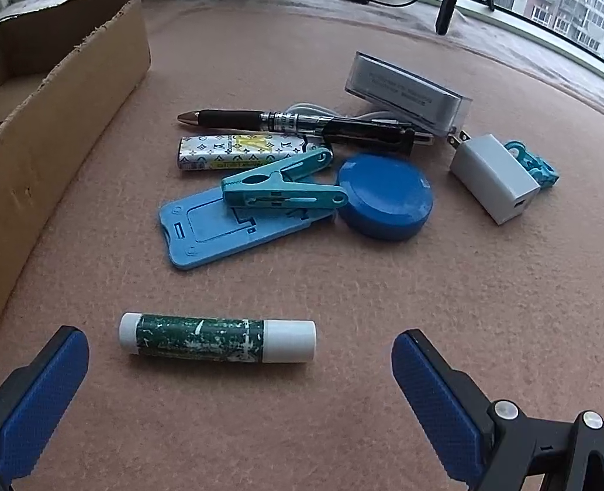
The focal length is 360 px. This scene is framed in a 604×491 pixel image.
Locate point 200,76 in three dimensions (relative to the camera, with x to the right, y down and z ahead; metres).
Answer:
(-0.072, -0.126, 0.240)

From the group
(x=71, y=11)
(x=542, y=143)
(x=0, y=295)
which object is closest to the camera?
(x=0, y=295)

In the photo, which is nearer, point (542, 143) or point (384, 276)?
point (384, 276)

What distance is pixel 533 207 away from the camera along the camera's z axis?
19.8 cm

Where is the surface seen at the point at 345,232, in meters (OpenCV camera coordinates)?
(0.020, -0.006, 0.170)

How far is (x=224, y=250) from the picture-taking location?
0.151 metres

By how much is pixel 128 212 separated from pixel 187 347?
83mm

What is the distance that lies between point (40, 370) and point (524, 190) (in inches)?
8.75

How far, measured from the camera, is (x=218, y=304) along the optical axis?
0.141 meters

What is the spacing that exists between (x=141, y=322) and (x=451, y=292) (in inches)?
5.20

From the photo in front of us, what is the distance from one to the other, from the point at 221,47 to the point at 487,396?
0.312m

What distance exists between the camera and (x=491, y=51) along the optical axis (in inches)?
13.98

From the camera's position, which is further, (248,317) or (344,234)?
(344,234)

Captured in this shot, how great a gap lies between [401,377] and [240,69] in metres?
0.239

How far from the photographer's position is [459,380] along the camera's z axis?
83 mm

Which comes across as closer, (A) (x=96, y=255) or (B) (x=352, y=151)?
(A) (x=96, y=255)

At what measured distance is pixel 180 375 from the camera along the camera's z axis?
4.83 inches

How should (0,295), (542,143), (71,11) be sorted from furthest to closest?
1. (542,143)
2. (71,11)
3. (0,295)

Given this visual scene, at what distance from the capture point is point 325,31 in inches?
12.23

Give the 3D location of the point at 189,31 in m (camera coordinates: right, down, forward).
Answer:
(-0.102, -0.208, 0.292)

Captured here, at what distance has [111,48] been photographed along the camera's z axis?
0.167 meters

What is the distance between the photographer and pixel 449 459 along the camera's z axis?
7.4cm

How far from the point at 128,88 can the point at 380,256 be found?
0.193m
